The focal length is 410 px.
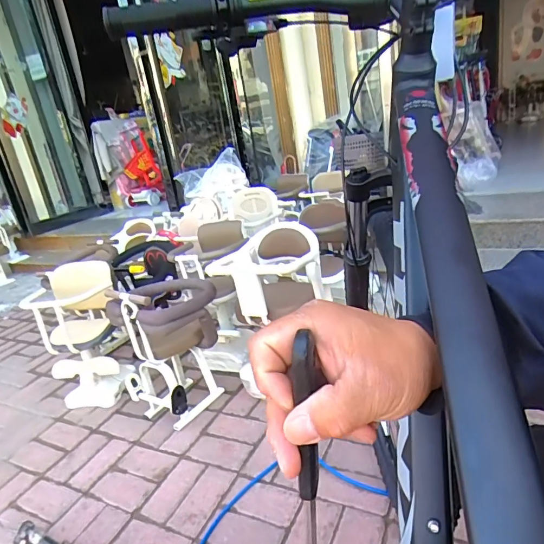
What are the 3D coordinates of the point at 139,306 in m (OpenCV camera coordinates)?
(-0.386, 0.100, 1.209)

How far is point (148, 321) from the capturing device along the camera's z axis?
117.1cm

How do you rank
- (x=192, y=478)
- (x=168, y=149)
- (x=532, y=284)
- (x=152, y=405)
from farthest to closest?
(x=168, y=149) → (x=152, y=405) → (x=192, y=478) → (x=532, y=284)

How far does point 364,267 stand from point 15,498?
1.162 meters

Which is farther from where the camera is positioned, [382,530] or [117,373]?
[117,373]

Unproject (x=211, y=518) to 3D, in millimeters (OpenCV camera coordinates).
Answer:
(-147, 599, 1005)

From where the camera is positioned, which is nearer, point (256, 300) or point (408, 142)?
point (408, 142)

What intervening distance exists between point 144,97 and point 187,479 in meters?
2.284

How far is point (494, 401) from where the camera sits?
259 mm

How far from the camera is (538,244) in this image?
2186 millimetres

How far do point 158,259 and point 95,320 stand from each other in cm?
34.5

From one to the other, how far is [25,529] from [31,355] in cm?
105.0

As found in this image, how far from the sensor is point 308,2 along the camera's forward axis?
44.1 cm

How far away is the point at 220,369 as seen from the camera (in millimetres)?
1543

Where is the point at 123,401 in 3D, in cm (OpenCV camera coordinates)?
(-53.2, 46.6, 148.9)

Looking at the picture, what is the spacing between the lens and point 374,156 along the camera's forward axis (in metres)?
2.177

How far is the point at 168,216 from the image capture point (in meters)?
2.120

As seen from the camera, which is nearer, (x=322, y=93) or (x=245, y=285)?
(x=245, y=285)

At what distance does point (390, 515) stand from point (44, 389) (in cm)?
134.5

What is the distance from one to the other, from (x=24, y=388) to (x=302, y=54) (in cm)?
177.4

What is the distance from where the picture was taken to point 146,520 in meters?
1.020

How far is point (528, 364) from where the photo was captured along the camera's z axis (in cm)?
26.8

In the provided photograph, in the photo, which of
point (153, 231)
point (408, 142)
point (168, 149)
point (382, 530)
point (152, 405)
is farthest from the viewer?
point (168, 149)
